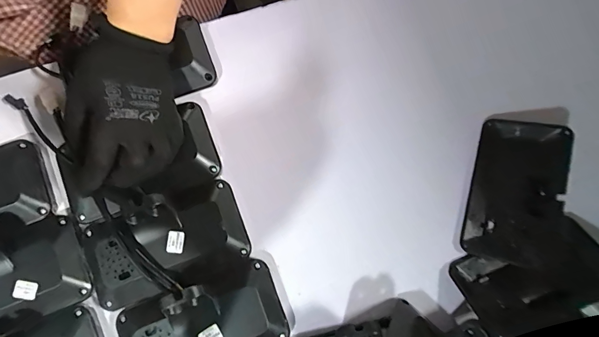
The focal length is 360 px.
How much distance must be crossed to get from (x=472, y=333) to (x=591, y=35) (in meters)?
0.278

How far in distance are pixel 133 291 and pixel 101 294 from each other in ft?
0.120

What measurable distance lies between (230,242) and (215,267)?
2.8cm

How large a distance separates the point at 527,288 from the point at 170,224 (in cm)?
37.8

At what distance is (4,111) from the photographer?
402mm

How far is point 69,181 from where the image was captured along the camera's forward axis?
0.371 m

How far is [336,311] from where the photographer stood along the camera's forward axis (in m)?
0.383

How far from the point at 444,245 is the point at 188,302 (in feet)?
0.899

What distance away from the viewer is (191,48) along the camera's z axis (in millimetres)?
398

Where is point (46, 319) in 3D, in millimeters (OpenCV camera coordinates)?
(-249, 149, 354)

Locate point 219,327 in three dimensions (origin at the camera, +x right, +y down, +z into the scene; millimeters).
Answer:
(-78, 155, 350)

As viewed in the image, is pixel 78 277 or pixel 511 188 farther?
pixel 511 188

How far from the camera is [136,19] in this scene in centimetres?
31.7

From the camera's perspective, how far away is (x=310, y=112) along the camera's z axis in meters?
0.457

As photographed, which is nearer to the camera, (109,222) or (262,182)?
(109,222)

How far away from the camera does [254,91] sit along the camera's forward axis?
0.444 metres

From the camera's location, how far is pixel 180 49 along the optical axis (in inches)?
15.26

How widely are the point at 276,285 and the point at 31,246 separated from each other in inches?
9.81

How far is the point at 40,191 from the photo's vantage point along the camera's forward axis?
37.9 centimetres

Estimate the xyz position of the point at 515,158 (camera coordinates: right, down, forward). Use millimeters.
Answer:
(247, -11, 411)

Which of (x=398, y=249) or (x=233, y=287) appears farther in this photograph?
(x=398, y=249)
